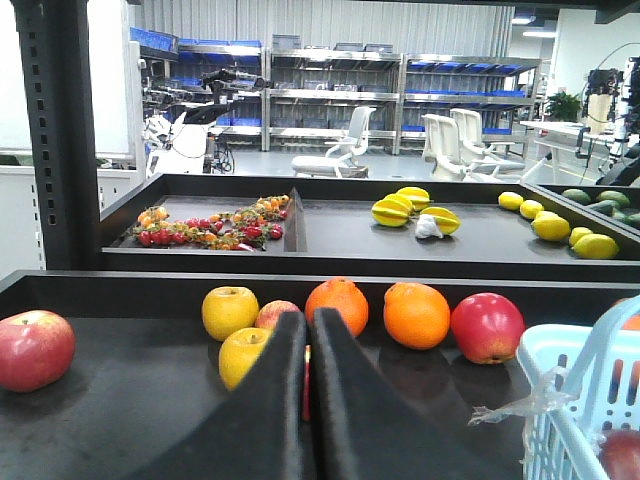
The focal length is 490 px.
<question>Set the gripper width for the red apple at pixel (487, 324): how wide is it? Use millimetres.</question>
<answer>92 millimetres</answer>
